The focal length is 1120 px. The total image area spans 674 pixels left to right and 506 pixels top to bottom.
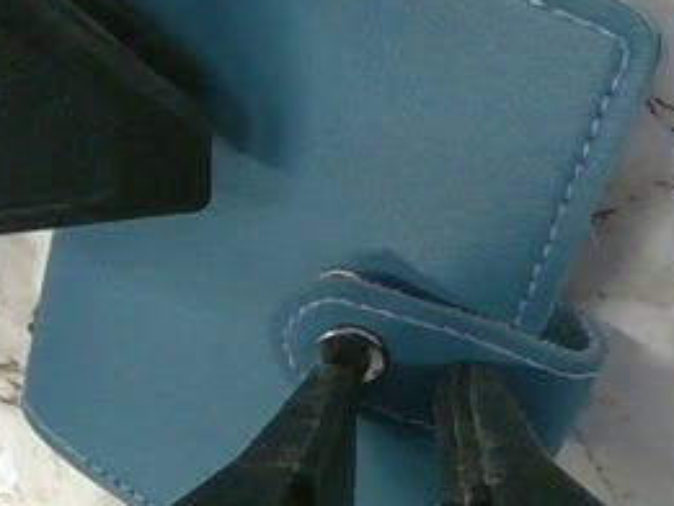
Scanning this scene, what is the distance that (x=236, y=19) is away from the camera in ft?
0.486

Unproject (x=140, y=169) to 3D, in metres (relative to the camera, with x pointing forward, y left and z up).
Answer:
(0.138, 0.023, 0.010)

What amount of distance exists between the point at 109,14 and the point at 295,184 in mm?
32

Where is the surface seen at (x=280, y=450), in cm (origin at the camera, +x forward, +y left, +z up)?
(11.1, 0.5, -1.9)

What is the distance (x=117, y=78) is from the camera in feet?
0.430

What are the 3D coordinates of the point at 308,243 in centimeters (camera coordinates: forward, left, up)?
(15.2, 0.3, 0.1)

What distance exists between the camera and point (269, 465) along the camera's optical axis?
106 mm

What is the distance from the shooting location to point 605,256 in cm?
15.0

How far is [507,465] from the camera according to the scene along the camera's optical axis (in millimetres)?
104

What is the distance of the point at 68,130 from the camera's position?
13.3cm

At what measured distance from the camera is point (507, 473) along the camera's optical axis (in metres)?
0.101

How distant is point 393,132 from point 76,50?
3.9 cm

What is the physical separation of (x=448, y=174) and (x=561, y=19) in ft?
0.080

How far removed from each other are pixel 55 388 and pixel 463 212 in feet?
0.262

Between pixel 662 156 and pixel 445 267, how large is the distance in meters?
0.032

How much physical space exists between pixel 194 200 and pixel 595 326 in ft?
0.185

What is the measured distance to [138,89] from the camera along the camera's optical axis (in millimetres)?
133

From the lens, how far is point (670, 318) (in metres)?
0.147
